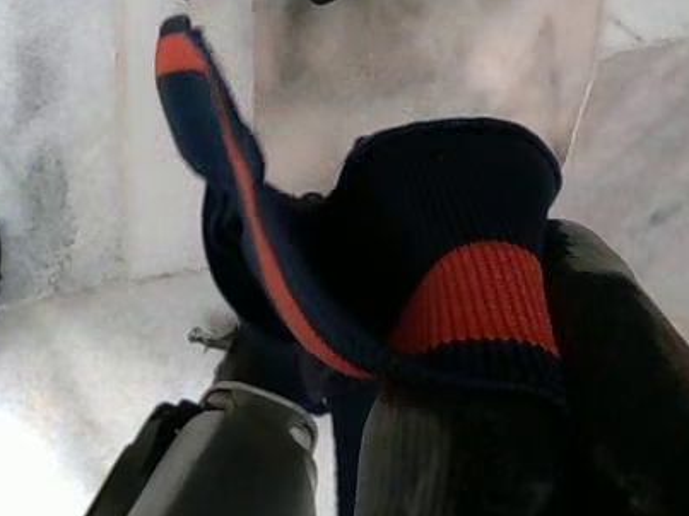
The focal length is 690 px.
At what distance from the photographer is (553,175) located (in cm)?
8.7

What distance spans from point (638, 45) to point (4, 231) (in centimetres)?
62.7

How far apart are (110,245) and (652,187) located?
0.526m

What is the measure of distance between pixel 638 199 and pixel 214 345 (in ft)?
1.437

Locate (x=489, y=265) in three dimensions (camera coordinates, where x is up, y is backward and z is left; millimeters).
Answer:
(-1, -64, -14)

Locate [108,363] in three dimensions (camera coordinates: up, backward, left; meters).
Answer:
(-0.094, -0.652, 0.211)

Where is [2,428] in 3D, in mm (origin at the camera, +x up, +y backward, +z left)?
(-149, -652, 301)

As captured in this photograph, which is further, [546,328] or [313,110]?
[313,110]

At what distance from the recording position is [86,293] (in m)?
0.647

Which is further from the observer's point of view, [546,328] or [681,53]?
[681,53]

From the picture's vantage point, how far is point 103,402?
0.655m

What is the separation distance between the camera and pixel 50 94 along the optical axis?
63.3 centimetres

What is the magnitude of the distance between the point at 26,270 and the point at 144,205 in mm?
117

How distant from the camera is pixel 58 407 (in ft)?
2.142

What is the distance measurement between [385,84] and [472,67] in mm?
87

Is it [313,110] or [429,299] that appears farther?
[313,110]

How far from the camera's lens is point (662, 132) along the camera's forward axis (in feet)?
2.214

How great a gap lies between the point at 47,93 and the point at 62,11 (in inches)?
2.94

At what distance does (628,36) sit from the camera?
2.180ft

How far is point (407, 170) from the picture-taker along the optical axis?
0.080m

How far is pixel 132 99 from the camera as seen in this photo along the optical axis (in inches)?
25.05
